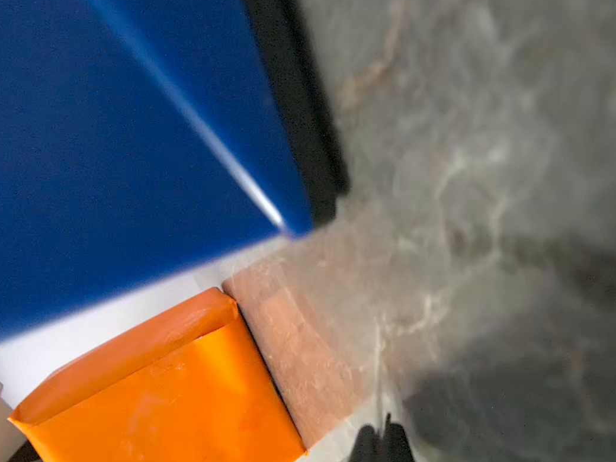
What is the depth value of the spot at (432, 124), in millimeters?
About 42 mm.
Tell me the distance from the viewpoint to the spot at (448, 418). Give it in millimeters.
About 71 mm.
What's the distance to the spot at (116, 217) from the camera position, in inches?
About 2.2 in.
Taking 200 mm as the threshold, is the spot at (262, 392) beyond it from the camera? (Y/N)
Y.
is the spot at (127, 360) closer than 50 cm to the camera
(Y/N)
Y.
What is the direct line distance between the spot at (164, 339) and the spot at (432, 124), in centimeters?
About 29.1 cm.
